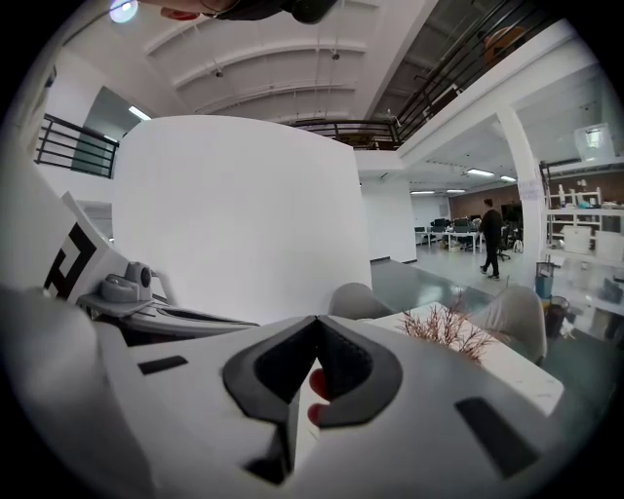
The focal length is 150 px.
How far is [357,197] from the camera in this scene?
58.31 inches

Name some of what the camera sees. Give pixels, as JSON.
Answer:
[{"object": "plant", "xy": [448, 334]}]

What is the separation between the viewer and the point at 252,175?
4.481 feet

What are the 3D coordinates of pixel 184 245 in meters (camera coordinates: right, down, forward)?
(-1.502, -0.007, 1.371)

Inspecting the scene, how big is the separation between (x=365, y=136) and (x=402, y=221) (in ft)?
9.415

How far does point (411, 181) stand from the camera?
454.3cm

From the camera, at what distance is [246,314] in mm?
1487

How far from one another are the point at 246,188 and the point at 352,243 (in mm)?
1236

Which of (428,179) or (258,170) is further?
(428,179)

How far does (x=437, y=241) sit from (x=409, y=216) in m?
1.940

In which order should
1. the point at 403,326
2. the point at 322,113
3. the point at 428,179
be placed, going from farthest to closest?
the point at 322,113 > the point at 428,179 > the point at 403,326

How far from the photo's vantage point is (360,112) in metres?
4.421

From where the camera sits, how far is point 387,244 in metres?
4.579

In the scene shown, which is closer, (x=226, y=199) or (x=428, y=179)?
(x=226, y=199)

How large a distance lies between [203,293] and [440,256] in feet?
19.723

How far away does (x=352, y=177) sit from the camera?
1.461 metres

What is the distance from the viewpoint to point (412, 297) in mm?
2286

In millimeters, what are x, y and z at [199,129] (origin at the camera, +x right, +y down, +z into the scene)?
(-1463, -1473, 1274)
